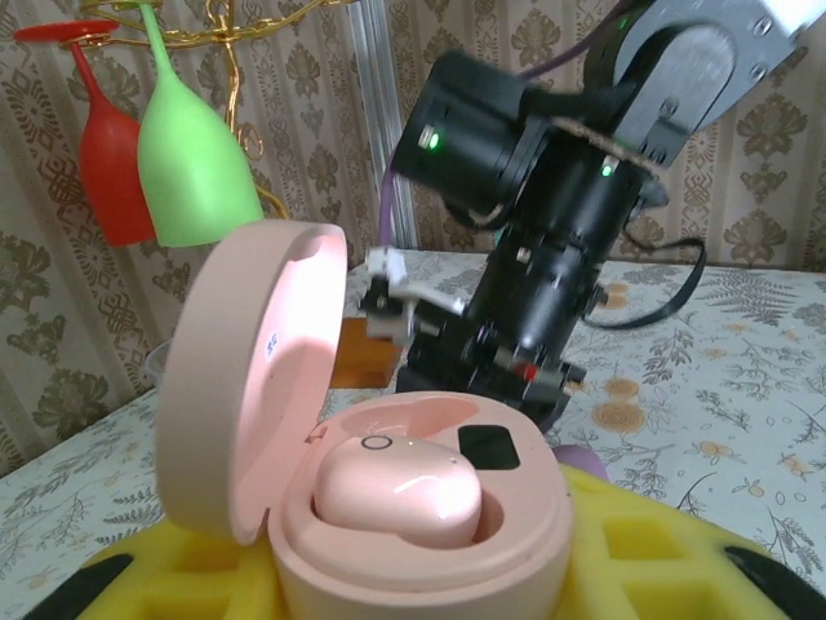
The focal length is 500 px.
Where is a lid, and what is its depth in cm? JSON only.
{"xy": [251, 361], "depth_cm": 4.8}
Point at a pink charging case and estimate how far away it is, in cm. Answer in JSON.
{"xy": [211, 420], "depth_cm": 4.7}
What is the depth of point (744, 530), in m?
0.286
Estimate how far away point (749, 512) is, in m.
0.297
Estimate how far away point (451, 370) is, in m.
0.252
